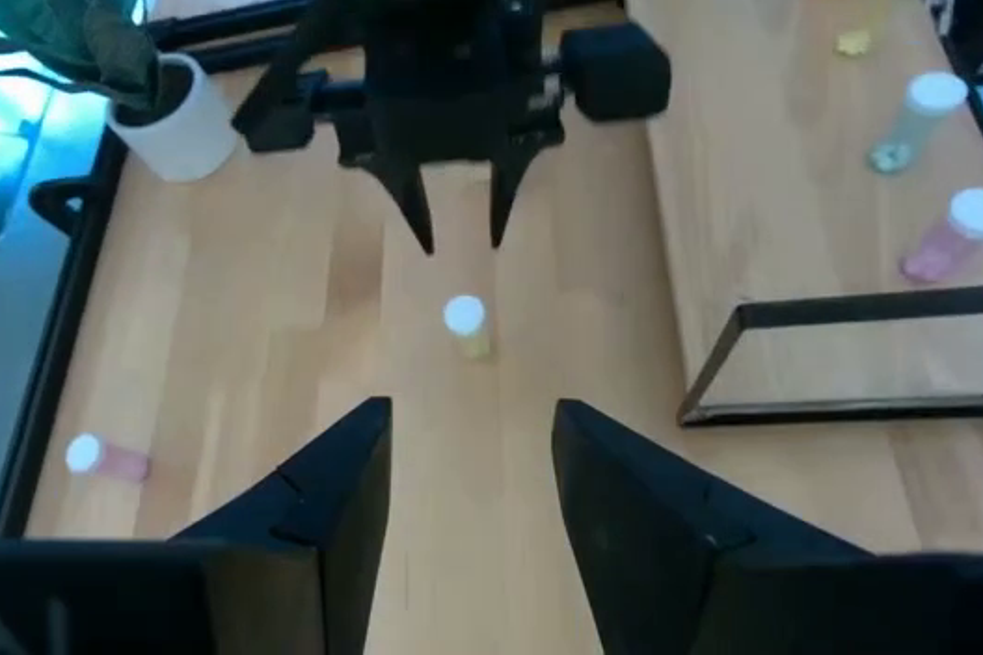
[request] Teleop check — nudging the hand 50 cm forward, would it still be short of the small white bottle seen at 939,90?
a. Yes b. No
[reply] b
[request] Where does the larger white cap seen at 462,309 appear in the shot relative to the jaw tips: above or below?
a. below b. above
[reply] b
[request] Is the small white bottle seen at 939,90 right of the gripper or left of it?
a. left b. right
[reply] b
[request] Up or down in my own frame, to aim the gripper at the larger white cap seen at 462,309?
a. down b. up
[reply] a
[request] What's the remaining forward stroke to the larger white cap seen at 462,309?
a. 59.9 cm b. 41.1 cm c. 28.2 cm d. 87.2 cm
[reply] c
